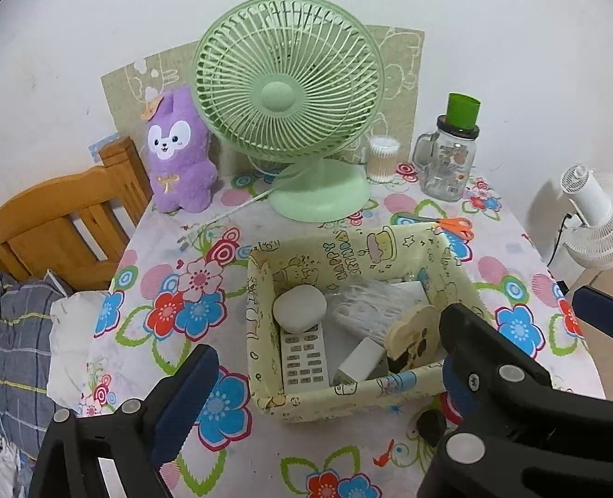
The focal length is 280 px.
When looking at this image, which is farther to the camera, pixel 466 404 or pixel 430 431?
pixel 430 431

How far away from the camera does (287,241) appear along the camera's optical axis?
0.27 m

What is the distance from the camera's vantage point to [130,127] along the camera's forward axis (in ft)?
1.51

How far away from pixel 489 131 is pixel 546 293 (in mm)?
391

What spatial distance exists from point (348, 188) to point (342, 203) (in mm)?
36

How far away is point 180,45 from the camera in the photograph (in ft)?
1.20

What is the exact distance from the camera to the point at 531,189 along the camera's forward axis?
0.61m

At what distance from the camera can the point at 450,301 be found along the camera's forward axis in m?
0.25

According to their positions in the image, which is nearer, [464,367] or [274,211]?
[464,367]

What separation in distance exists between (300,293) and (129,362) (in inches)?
9.68

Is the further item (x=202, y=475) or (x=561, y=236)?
(x=561, y=236)

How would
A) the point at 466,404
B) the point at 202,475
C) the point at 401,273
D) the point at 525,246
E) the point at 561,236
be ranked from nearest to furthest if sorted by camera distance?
the point at 466,404, the point at 202,475, the point at 401,273, the point at 525,246, the point at 561,236

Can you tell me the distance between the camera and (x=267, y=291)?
279mm

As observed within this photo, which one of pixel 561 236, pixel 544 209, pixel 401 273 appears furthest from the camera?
pixel 544 209

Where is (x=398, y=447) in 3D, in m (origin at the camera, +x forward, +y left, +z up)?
(0.213, -0.086, -0.190)

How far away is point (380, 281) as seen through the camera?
31.7 centimetres

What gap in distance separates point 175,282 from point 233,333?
0.13m

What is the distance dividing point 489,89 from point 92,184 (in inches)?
34.43

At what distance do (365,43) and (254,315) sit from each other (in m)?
0.28

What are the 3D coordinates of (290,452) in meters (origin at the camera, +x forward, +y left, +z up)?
(0.221, 0.019, -0.194)

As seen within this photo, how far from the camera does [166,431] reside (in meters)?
0.07

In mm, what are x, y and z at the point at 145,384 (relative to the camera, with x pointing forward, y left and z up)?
(274, 199, -159)

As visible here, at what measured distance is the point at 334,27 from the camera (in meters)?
0.21
